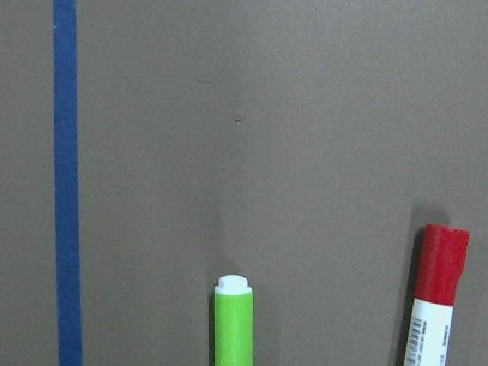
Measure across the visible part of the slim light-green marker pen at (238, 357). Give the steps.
Physical size ≈ 1.6 cm
Edge pixels: (214, 357), (253, 357)
Apparent size = 253 - 214 = 39 px
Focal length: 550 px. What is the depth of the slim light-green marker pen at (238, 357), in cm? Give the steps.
Distance = focal length · physical size / apparent size = 550 · 1.6 / 39 = 22.6 cm
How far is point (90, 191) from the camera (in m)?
0.237
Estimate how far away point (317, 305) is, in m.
0.232
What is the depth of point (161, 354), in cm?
23.2
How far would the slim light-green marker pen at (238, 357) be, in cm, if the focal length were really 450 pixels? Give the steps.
Distance = focal length · physical size / apparent size = 450 · 1.6 / 39 = 18.5 cm
